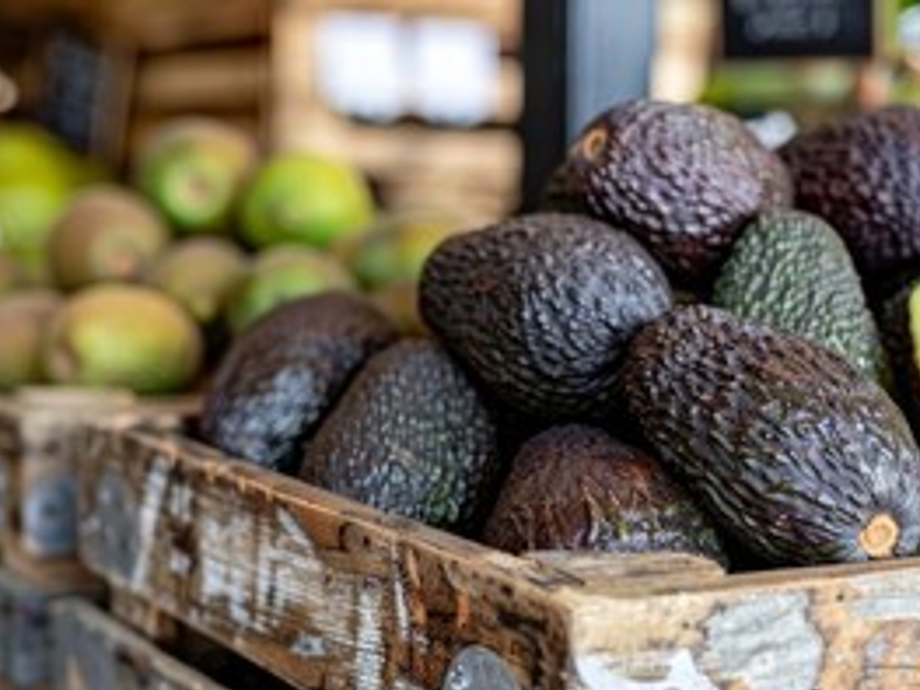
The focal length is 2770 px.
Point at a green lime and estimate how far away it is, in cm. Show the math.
Location: (306, 201)
Edges: (239, 211), (369, 194)
Size in the image = √((369 - 239)² + (211 - 194)²) = 131 px
True size ≈ 5.9 cm
Distance = focal length · true size / size in the image = 2770 · 5.9 / 131 = 124.8 cm
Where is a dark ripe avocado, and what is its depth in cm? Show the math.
Location: (778, 439)
Edges: (634, 341), (918, 541)
Size in the image = √((918 - 634)² + (541 - 341)²) = 347 px
True size ≈ 10.5 cm
Distance = focal length · true size / size in the image = 2770 · 10.5 / 347 = 83.8 cm
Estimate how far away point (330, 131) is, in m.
1.869
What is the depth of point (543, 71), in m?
1.173
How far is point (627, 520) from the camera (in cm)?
83.9
